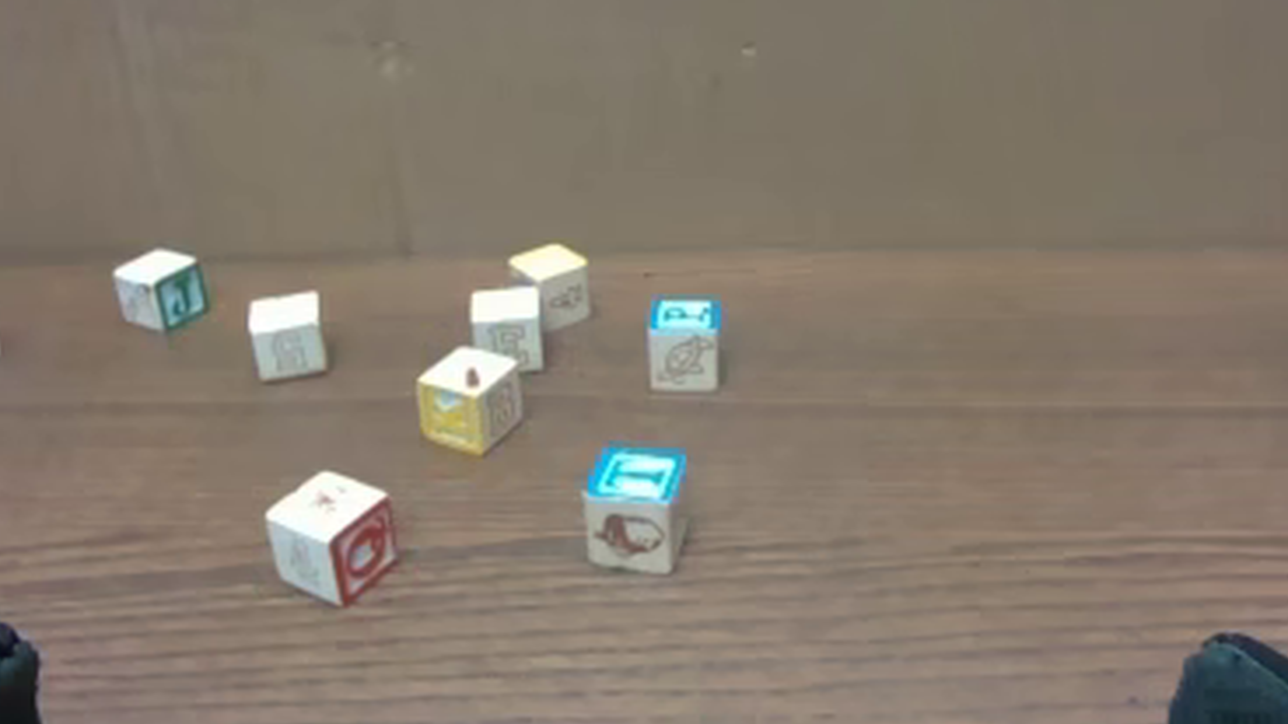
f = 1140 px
<question>Taking the green-faced cube at pixel (159, 281) as the starting point, is the wooden cube at pixel (330, 522) up or down in the frame?
(1) up (2) down</question>
<answer>2</answer>
<question>is the wooden cube at pixel (330, 522) less than 9.1 cm across
(1) Yes (2) No</question>
<answer>1</answer>
<question>which direction in depth does the wooden cube at pixel (330, 522) travel to get to the green-faced cube at pixel (159, 281): farther from the camera or closer to it?
(1) farther (2) closer</question>
<answer>1</answer>
